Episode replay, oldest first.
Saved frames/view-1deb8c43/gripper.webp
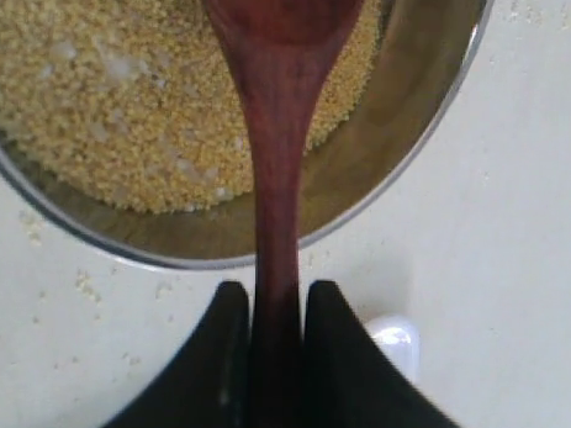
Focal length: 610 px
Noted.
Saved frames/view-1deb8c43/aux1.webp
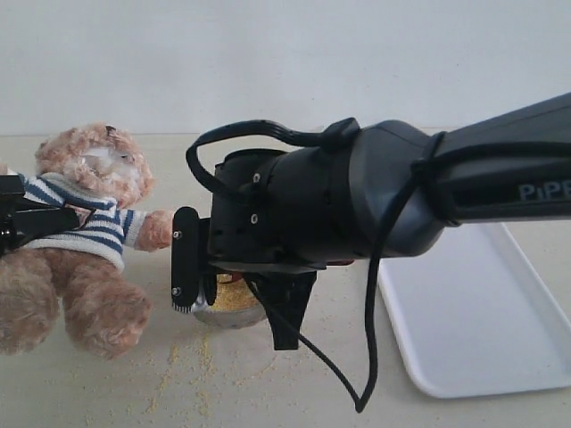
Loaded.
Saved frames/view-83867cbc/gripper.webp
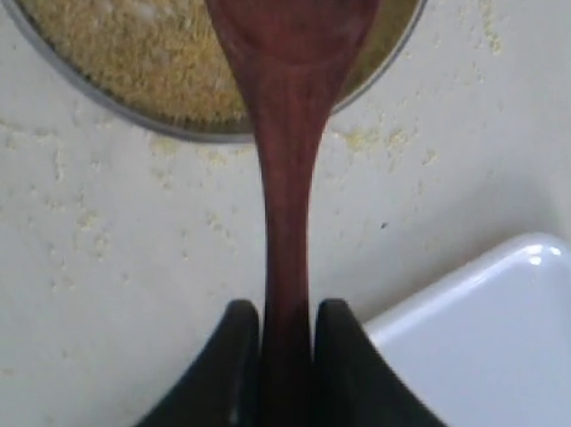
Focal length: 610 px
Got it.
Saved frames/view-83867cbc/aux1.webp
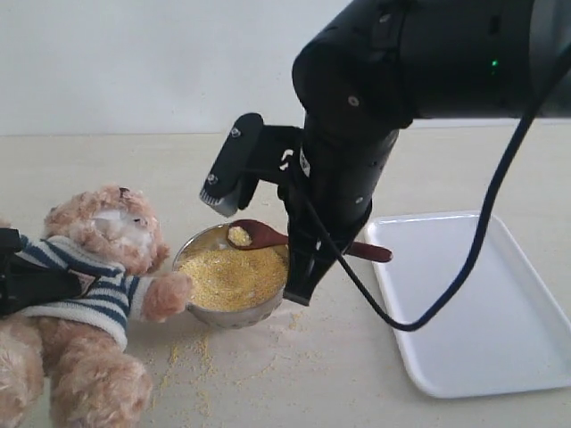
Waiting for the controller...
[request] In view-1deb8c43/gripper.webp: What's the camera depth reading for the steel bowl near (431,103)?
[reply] I'd estimate 16.9 cm.
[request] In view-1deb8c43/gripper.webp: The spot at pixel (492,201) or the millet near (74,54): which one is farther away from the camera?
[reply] Farther: the spot at pixel (492,201)
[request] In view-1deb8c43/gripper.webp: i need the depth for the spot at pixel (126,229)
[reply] 12.9 cm, roughly.
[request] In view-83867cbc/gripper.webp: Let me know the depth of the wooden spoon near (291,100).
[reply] About 10.9 cm from the camera.
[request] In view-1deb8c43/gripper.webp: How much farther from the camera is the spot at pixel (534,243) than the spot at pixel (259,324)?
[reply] 27.0 cm behind.
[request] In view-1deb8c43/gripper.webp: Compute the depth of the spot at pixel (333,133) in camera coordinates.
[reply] Somewhere near 17.8 cm.
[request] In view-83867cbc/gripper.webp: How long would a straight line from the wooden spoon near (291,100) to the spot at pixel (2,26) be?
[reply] About 15.5 cm apart.
